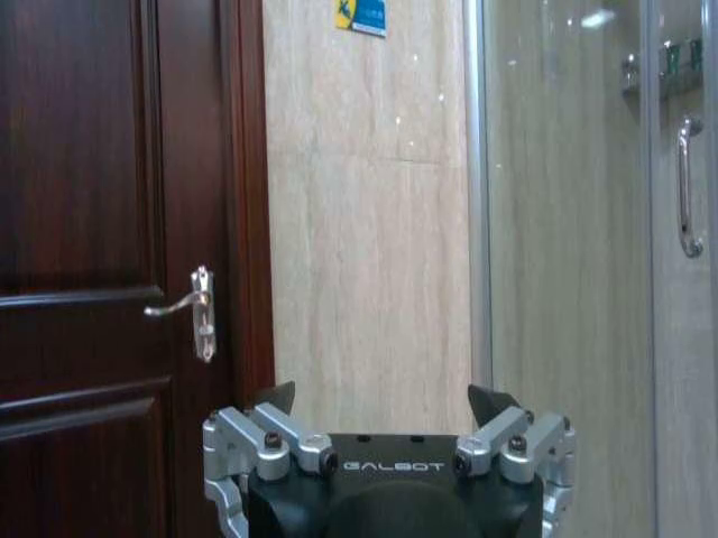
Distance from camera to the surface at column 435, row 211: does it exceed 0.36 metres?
Yes.
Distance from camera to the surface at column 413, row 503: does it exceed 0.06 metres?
Yes.
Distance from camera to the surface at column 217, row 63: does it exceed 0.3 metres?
Yes.
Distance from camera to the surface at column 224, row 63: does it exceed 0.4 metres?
Yes.
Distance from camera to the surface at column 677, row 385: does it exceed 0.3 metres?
Yes.
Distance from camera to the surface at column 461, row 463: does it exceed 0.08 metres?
Yes.
